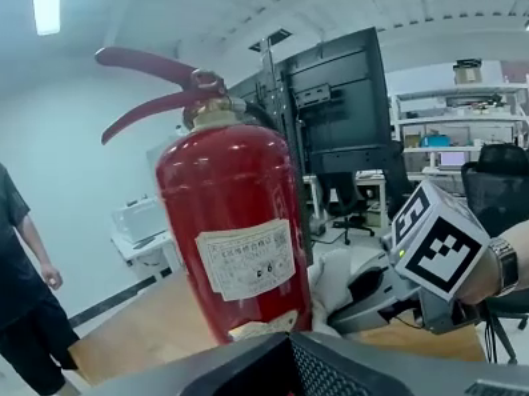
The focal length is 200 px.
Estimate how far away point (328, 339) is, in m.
0.095
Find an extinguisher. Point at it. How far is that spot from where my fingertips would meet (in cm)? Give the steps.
Where the fingertips would meet: pixel (300, 318), depth ~ 11.0 cm
Extinguisher: pixel (233, 232), depth ~ 14.0 cm
Ahead = object depth - fingertip depth = 14.0 - 11.0 = 3.0 cm
Right of the fingertips ~ -4.5 cm
Down from the fingertips ~ -4.9 cm
Total distance = sqrt(ahead**2 + right**2 + down**2) = sqrt(3.0**2 + (-4.5)**2 + (-4.9)**2) = 7.3 cm
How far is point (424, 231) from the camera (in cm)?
14.2
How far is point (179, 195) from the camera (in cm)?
13.3
